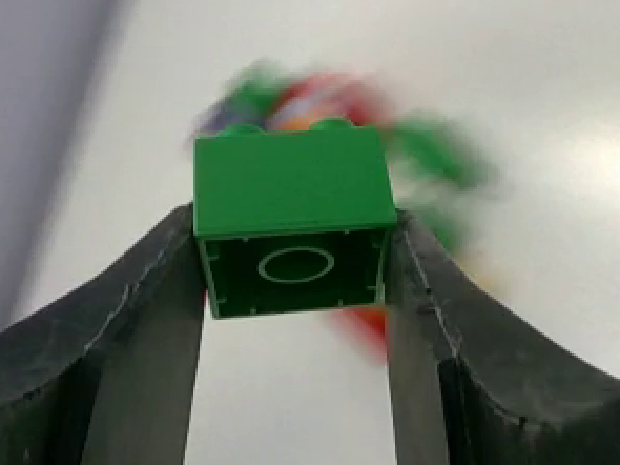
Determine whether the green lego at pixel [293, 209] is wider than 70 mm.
No.
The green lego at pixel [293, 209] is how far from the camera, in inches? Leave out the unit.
5.3
